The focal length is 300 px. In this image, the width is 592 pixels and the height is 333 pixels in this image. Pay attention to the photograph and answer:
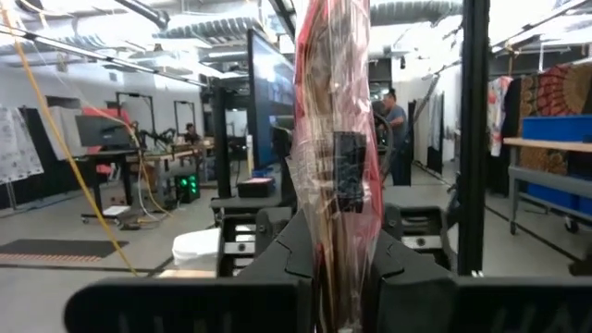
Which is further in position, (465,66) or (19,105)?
(19,105)

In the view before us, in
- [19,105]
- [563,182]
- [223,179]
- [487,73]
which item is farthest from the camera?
[19,105]

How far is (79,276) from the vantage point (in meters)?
2.755

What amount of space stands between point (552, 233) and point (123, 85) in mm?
6797

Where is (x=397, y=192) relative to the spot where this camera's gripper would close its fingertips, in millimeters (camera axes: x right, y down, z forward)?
(447, 89, 1277)

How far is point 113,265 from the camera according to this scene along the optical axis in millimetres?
2953

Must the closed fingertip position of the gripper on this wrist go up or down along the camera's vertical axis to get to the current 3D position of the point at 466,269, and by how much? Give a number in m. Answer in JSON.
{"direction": "down", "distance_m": 0.177}

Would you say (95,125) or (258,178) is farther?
(95,125)

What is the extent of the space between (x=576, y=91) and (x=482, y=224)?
3.752 m

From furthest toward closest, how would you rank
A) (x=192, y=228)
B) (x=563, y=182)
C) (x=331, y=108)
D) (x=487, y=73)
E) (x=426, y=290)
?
(x=192, y=228) → (x=563, y=182) → (x=487, y=73) → (x=331, y=108) → (x=426, y=290)

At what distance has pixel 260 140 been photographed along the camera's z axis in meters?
0.959

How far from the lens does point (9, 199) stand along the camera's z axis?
504.1 cm

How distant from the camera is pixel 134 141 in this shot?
466.7 cm

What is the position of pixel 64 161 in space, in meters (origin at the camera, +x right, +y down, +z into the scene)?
(-4.528, -0.155, 5.733)

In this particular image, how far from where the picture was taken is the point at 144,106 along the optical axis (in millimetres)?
5577

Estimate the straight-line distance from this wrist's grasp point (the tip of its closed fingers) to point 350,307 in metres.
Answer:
0.041

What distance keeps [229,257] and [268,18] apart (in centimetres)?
485.2

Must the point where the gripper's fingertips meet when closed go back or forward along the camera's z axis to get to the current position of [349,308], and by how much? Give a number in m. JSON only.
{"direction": "back", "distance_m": 0.038}

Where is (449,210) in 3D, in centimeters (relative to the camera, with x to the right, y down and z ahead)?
(29.8, 8.1, 58.9)

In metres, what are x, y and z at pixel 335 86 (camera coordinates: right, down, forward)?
(0.009, -0.021, 0.075)

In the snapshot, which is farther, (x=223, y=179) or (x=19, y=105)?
(x=19, y=105)

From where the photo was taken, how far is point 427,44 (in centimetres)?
526.7

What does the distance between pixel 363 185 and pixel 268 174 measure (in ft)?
3.715

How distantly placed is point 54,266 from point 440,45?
6293mm

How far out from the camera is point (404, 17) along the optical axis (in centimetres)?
433.0

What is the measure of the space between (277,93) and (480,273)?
839 mm

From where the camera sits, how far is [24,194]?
17.062ft
